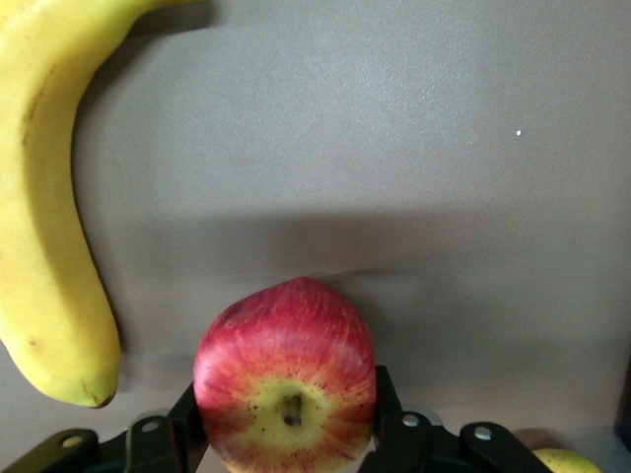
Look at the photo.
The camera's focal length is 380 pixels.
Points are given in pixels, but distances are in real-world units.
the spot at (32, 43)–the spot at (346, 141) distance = 118 mm
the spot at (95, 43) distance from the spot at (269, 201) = 87 mm
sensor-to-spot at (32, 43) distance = 131 mm
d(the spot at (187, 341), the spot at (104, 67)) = 127 mm
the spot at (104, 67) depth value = 160 mm
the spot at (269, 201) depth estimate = 167 mm
